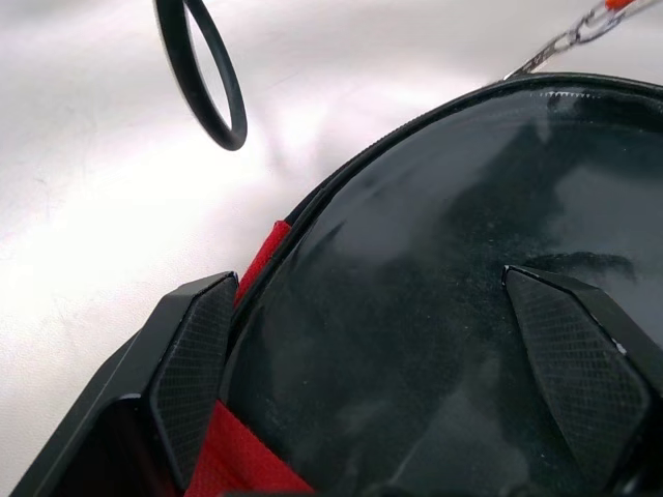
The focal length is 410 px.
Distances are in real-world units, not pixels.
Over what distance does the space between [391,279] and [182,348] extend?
0.189ft

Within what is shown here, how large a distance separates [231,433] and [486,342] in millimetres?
62

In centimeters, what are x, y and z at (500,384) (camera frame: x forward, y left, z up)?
(9.4, -4.1, -3.1)

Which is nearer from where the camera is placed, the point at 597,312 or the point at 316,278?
the point at 597,312

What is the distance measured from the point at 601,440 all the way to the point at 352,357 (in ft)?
0.164

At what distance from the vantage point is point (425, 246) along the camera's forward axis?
11.2 cm

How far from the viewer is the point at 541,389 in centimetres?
8.2

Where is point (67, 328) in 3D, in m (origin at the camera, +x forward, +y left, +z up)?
(0.125, 0.078, -0.025)

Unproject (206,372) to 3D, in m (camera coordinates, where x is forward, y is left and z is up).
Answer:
(0.078, 0.022, -0.023)

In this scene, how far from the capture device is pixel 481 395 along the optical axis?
0.093 metres

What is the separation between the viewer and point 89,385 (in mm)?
62

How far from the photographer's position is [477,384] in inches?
3.73

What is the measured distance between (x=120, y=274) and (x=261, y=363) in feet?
0.217

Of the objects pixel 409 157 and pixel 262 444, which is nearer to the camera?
pixel 262 444

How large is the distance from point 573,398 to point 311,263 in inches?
2.51

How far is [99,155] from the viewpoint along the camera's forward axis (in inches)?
6.50

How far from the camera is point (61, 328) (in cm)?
12.5

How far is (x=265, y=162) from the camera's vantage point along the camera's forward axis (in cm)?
15.3

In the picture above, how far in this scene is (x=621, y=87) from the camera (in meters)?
0.120

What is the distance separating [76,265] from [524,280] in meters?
0.135

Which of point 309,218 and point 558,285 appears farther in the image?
point 309,218
